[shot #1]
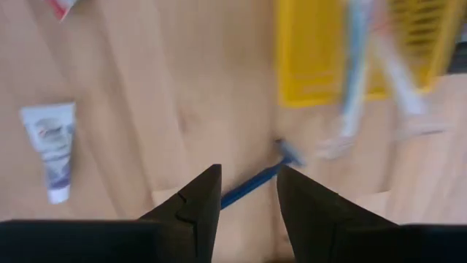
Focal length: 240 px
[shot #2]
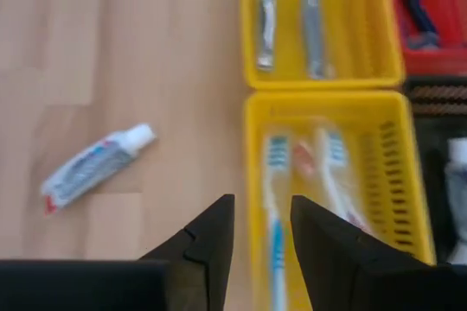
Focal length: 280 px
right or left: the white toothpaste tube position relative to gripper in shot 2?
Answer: left
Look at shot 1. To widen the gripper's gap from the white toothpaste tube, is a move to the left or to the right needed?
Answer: right
